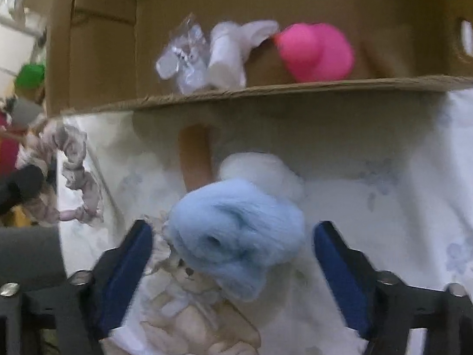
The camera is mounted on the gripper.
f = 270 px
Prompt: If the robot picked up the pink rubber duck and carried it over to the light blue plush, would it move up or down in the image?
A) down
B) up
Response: A

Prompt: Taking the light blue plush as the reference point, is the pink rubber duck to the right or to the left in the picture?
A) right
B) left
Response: A

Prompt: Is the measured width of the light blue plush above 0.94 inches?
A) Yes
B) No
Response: A

